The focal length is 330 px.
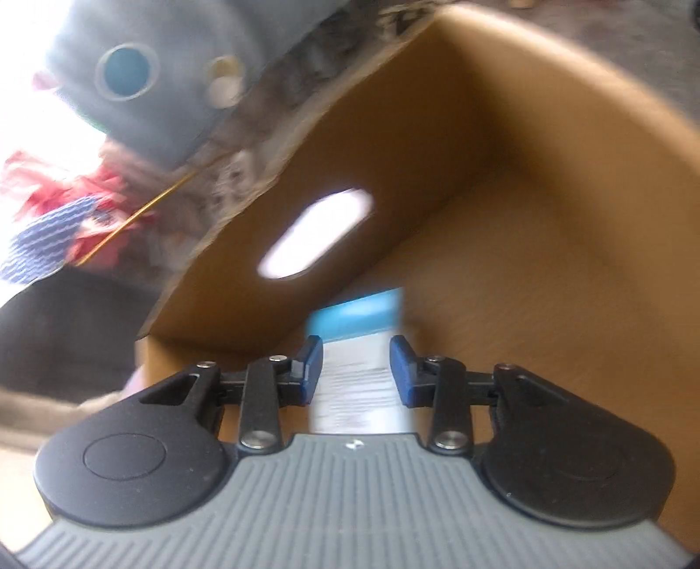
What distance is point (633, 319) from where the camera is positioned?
0.134 meters

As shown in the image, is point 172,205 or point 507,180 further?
point 172,205

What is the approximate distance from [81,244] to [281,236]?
1.456m

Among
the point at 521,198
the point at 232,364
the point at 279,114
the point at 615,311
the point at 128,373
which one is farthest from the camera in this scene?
the point at 279,114

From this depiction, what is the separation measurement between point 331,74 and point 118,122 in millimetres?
854

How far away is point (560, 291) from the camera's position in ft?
0.537

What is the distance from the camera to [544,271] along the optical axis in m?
0.172

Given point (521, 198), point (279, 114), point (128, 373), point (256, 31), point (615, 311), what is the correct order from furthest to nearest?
point (279, 114) → point (256, 31) → point (128, 373) → point (521, 198) → point (615, 311)

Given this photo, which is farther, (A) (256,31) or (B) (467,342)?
(A) (256,31)

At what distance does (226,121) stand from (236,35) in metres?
0.418

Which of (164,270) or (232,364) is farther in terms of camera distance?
(164,270)

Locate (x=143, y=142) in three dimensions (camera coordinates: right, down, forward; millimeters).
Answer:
(-839, -501, 1011)

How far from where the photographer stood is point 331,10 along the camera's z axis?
2.740ft

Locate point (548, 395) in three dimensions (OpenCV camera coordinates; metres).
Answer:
(0.049, 0.032, 0.067)

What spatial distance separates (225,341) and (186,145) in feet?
3.888

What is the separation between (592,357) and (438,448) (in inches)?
5.84

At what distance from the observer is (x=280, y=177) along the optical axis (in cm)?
14.6

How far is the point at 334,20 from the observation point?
35.91 inches

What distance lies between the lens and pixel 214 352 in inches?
9.26

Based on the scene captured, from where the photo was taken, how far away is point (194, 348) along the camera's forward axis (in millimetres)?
221

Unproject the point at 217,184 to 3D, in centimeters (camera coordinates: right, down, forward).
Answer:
(-64.6, -39.8, 137.6)

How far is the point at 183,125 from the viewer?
1.029 m

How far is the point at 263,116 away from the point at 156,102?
457 mm
